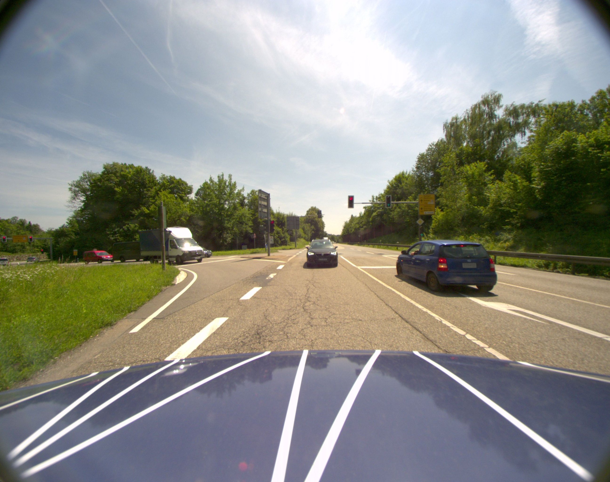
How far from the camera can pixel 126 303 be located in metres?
5.79

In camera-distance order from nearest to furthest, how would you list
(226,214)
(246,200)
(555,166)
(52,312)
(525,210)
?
(52,312)
(555,166)
(525,210)
(226,214)
(246,200)

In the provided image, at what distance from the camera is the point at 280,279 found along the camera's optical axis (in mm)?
9226

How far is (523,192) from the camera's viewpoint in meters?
14.5

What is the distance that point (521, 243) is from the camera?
46.7ft

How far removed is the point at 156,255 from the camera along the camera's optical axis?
18.9m

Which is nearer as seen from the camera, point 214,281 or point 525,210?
point 214,281

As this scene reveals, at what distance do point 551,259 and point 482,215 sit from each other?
10.4m

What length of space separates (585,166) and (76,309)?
22930mm

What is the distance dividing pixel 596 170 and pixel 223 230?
4949 centimetres

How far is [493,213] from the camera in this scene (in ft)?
60.2

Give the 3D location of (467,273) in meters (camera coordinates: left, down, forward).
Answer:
(-4.20, 0.79, 5.58)

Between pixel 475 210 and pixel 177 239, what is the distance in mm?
28025

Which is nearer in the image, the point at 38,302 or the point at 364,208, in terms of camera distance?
the point at 38,302

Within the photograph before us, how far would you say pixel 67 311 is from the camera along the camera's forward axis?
528 centimetres

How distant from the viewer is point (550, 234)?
1313cm

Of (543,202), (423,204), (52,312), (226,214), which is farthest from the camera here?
(226,214)

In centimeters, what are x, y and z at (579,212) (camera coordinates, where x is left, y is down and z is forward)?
(-1494, -170, 1173)

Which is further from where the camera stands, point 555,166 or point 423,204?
point 423,204

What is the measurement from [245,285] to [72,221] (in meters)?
75.3

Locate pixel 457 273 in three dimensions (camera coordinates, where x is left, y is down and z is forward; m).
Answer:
(-4.03, 0.79, 5.69)

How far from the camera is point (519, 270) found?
419 inches

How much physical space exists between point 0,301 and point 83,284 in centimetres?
322
